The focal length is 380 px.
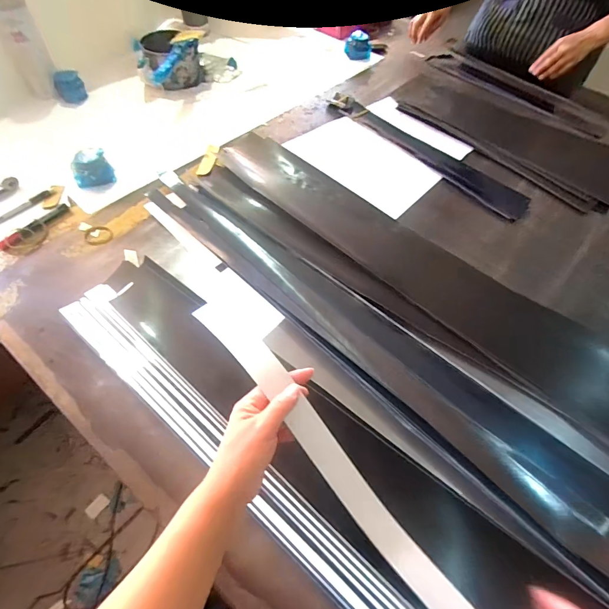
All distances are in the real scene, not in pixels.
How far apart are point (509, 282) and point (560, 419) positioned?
0.254 meters

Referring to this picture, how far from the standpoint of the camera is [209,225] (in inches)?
28.16

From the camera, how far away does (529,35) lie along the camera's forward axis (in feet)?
3.337

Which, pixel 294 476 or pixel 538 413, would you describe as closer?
pixel 294 476

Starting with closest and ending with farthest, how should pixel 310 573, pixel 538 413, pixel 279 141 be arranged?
pixel 310 573
pixel 538 413
pixel 279 141

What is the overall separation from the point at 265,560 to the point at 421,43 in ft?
4.215

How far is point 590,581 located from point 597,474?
0.444ft

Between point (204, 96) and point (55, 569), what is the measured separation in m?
1.487

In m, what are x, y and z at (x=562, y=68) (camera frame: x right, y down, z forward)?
(0.629, -0.576, 0.933)

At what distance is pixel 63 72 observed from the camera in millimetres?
894

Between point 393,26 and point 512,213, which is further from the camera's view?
point 393,26

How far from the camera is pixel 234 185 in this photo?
79.5 cm

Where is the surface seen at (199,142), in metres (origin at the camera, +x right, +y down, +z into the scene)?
(-0.248, -0.381, 0.901)

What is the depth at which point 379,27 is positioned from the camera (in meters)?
1.274

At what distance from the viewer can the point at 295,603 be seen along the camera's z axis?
0.440 meters

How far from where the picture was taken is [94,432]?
0.545 m

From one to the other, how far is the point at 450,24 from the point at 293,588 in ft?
7.661

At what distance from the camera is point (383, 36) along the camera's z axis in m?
1.191

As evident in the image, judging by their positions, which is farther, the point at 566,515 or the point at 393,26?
the point at 393,26

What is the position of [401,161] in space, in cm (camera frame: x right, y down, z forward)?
(22.2, -32.8, 87.6)

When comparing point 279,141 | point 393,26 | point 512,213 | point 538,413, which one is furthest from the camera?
point 393,26

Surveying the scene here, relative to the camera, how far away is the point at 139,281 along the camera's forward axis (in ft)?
2.071

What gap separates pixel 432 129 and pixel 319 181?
32.2 cm
